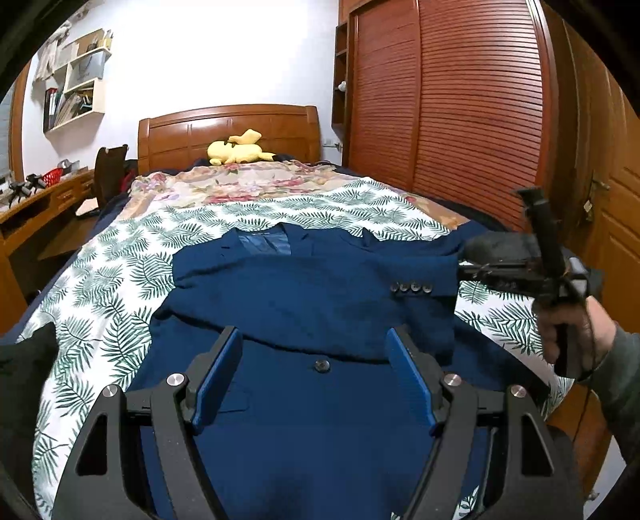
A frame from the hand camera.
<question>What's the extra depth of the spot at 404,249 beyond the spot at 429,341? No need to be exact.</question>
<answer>about 28 centimeters</answer>
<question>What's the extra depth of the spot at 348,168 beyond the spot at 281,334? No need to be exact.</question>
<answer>about 128 centimeters</answer>
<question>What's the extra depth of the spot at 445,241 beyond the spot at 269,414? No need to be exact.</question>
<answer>about 36 centimeters</answer>
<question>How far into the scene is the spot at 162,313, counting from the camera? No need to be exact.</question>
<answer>about 32 centimeters</answer>
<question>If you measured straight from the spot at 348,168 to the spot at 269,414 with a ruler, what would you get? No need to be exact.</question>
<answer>about 164 centimeters</answer>
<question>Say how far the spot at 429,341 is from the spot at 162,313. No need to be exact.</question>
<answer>about 37 centimeters</answer>
